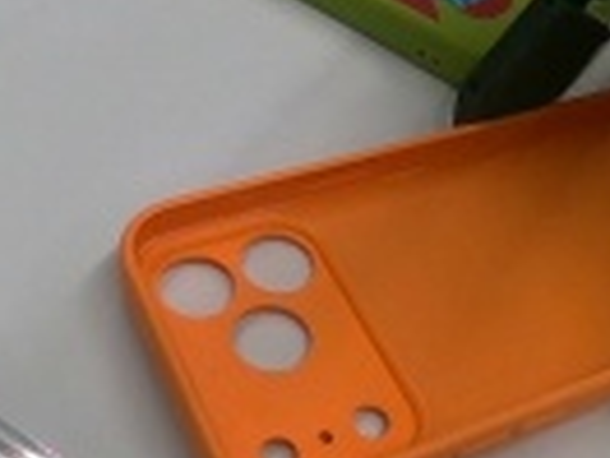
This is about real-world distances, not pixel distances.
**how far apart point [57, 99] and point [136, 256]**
61 mm

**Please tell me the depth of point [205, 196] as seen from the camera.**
216 mm

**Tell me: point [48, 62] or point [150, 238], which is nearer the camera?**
point [150, 238]

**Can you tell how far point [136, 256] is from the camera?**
208 mm

